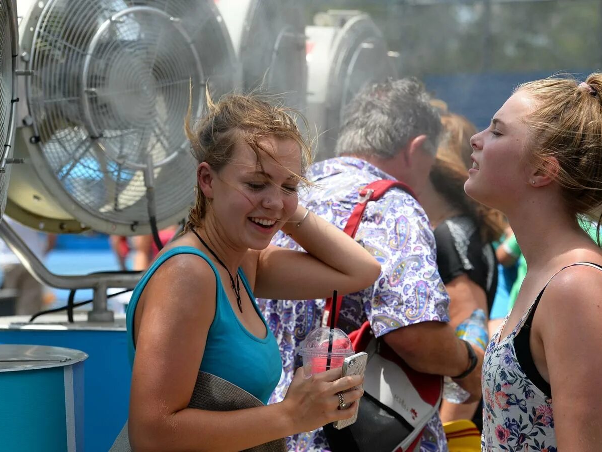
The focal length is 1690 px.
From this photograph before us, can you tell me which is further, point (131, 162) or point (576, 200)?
point (131, 162)

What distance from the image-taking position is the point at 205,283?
3138 millimetres

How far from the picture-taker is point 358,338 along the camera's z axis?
14.7ft

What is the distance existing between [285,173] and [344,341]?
0.38 m

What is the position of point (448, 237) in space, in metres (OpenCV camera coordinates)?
(0.58, 0.05, 6.65)

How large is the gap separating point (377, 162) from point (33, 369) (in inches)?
89.3

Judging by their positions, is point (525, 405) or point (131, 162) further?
point (131, 162)

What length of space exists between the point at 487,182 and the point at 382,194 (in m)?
1.25

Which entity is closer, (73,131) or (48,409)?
(48,409)

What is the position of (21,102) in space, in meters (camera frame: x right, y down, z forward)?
(-0.75, -0.33, 4.54)

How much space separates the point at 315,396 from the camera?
3.17 meters

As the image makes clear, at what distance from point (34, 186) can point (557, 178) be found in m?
2.02

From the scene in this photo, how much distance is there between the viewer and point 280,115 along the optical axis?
3.58m

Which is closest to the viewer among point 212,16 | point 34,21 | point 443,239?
point 34,21

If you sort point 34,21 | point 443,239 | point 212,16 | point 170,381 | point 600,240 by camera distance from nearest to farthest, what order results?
1. point 170,381
2. point 600,240
3. point 34,21
4. point 212,16
5. point 443,239

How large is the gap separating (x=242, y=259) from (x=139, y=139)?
152 centimetres

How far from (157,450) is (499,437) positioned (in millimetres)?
677

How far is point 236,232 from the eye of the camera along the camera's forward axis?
3.42 meters

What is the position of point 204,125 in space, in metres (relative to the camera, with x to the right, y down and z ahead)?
(-0.21, -0.21, 3.60)

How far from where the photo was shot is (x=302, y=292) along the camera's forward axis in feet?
13.3

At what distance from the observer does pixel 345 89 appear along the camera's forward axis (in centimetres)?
750

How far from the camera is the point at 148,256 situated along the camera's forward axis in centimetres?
1590

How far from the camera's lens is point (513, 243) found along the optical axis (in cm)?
860
